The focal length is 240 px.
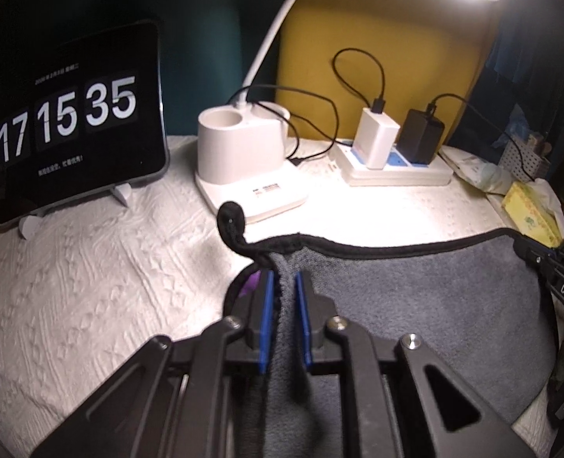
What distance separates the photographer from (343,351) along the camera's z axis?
0.067 metres

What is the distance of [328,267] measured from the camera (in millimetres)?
167

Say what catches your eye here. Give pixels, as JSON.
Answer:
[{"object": "black tablet screen", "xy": [78, 121]}]

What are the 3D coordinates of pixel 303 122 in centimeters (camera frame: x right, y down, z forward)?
(2.8, -13.8, 28.8)

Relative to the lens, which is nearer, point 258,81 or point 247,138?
point 247,138

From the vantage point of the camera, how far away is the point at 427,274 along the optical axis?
0.568ft

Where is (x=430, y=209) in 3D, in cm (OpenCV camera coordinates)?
(18.4, -2.2, 25.3)

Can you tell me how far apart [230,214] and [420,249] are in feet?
0.548

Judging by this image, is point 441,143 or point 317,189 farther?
point 441,143

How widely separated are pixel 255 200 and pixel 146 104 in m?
0.151

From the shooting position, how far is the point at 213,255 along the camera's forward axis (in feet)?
0.578

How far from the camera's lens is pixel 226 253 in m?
0.179

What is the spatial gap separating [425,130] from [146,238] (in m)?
0.324

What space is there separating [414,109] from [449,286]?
237 mm

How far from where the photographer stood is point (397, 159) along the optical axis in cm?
27.7

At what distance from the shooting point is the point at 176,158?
255 millimetres

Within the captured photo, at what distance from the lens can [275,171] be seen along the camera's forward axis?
24.2 cm

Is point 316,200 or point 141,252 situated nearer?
point 141,252
